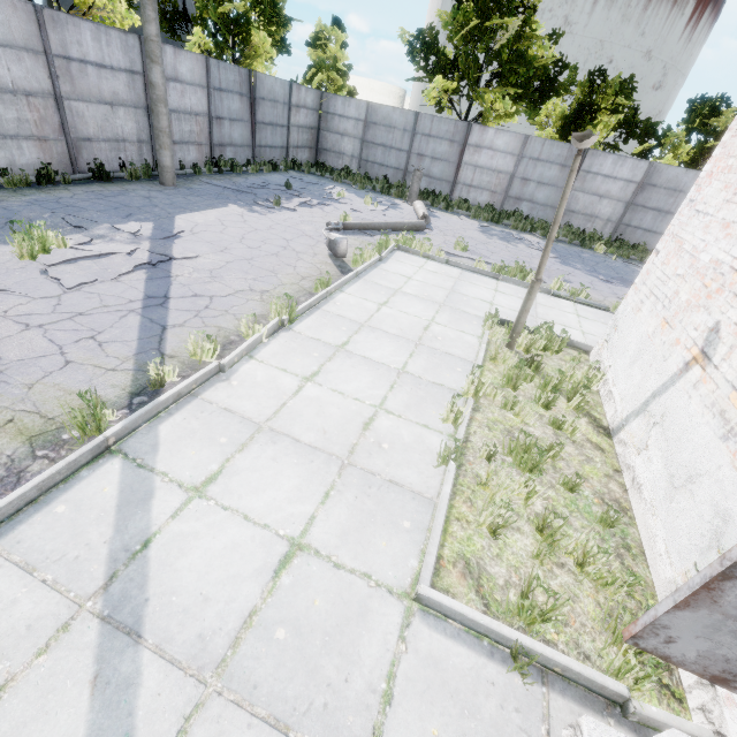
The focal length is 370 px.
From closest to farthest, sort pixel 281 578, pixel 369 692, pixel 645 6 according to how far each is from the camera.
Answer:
pixel 369 692 < pixel 281 578 < pixel 645 6

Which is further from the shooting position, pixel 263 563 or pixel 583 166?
pixel 583 166

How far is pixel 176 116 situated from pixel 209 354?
1317cm

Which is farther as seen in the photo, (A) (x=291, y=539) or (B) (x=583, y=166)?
(B) (x=583, y=166)

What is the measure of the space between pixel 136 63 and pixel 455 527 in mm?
15561

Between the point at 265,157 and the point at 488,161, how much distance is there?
11632 millimetres

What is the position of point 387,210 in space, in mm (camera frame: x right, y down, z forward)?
(789, -6573, 15297)

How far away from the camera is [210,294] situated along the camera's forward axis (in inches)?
249

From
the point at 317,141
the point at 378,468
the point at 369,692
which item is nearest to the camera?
the point at 369,692

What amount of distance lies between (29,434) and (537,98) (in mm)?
24280

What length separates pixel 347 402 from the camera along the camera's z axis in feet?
15.2

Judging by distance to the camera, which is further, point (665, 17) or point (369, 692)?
point (665, 17)

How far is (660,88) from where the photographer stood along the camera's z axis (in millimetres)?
66250

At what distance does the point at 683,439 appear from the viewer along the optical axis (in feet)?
11.9

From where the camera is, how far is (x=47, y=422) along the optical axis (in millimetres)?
3561

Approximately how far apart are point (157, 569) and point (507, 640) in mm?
2573

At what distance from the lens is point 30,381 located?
12.9 ft

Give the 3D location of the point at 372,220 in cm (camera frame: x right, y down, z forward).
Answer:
(14, -517, 1288)

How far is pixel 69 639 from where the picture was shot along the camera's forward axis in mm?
2270

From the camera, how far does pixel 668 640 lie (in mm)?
1595

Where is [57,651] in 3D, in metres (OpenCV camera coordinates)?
(-1.87, 1.70, 2.21)

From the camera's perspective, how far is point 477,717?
232 cm

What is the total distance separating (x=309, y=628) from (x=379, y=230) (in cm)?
1151
